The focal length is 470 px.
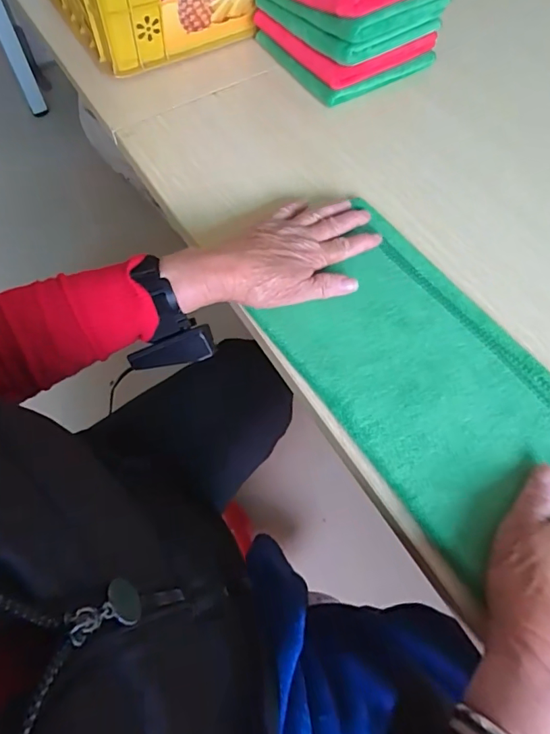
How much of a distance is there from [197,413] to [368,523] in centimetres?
70.6

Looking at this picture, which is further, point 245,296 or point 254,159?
point 254,159

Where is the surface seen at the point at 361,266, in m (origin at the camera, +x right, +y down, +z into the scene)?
(0.078, -0.098, 0.426)

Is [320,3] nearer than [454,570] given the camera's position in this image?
No

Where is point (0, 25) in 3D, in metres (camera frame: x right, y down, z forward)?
(-0.958, -1.192, 1.370)

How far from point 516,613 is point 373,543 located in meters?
0.845

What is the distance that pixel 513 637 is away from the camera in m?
0.295

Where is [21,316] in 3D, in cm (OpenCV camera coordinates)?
(-19.7, -4.3, 35.1)

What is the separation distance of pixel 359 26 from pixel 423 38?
13.7 cm

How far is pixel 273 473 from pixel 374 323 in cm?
74.4

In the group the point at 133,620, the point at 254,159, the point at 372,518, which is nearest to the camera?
the point at 133,620

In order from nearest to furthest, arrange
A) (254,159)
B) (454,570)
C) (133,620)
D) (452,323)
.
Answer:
1. (133,620)
2. (454,570)
3. (452,323)
4. (254,159)

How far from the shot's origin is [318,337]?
39.9 centimetres

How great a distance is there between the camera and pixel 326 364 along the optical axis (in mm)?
386

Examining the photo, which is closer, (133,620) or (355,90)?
(133,620)

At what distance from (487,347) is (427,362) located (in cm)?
5.5

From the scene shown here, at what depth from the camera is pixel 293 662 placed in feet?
1.524

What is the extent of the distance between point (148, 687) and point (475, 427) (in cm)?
28.0

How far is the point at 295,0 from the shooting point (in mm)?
473

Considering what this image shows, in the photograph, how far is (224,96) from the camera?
53.4 centimetres

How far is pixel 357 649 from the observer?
1.636 ft

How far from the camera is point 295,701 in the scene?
0.446m

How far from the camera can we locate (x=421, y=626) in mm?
536
